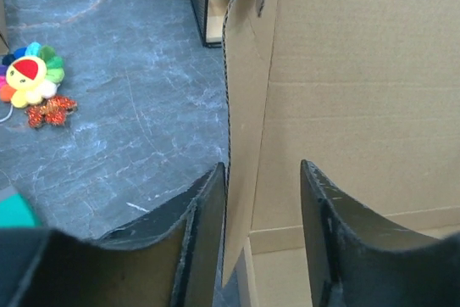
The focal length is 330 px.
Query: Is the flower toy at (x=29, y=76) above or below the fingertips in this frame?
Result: Above
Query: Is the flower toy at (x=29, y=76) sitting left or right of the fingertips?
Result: Left
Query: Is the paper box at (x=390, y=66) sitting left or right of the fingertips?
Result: Right
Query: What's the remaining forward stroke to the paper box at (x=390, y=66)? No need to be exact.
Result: 3 in
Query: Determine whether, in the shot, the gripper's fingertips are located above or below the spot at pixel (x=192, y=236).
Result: Above
